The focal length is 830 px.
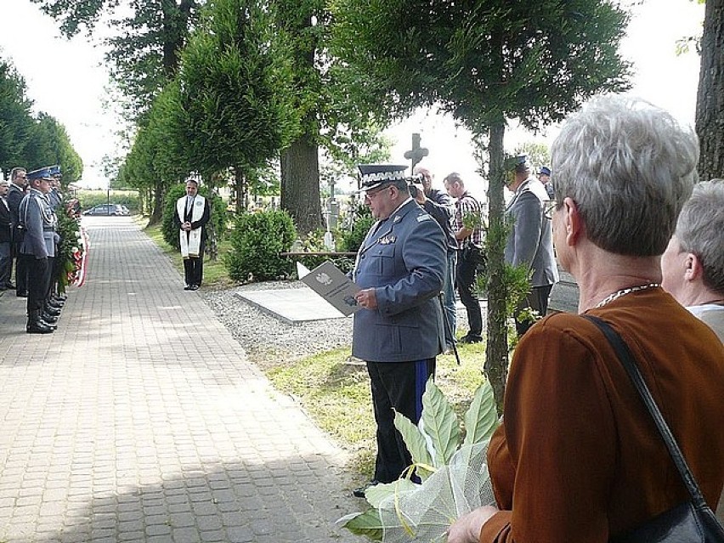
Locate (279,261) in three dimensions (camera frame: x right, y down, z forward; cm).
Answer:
(-169, -21, 1697)

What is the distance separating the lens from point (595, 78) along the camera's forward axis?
19.3ft

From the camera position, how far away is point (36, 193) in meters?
11.4

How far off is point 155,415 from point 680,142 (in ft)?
21.3

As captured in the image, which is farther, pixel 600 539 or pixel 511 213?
pixel 511 213

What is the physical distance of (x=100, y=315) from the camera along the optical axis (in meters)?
13.5

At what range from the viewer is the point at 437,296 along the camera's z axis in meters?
5.02

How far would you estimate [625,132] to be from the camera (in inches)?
64.2

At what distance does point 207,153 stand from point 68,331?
6.93 m

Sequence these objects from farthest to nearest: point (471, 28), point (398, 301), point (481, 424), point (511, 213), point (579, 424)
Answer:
point (511, 213) > point (471, 28) > point (398, 301) > point (481, 424) > point (579, 424)

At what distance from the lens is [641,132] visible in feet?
5.35

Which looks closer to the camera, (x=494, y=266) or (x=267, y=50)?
(x=494, y=266)

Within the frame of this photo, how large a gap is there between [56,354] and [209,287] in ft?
23.3

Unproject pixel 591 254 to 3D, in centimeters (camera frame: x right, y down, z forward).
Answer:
(46, -3, 168)

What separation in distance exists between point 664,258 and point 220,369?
7305mm

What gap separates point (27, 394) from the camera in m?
8.16

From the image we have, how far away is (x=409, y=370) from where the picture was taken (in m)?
4.92

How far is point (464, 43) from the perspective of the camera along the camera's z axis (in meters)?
5.67

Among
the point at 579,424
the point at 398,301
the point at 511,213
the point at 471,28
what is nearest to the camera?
the point at 579,424

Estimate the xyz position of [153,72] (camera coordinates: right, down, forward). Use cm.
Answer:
(-771, -735, 3077)

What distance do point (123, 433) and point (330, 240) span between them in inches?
390

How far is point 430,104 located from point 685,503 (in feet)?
16.1
